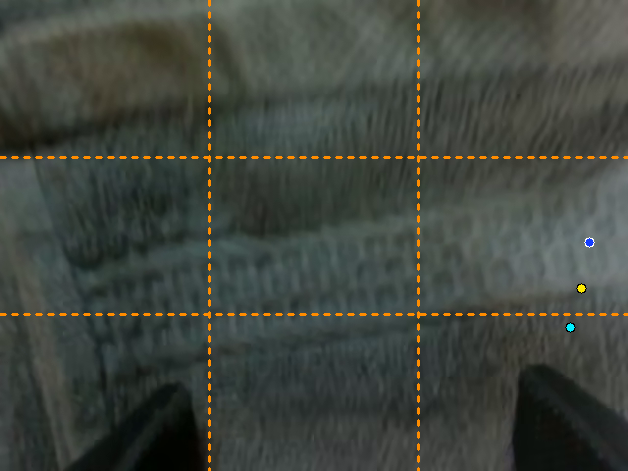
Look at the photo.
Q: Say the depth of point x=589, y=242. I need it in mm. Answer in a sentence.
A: The depth is 150 mm.
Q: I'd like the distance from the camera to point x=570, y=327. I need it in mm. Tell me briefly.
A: Estimated at 152 mm.
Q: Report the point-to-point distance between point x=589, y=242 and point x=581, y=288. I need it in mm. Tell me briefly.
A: Close to 11 mm.
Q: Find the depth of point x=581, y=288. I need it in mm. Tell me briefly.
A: About 151 mm.
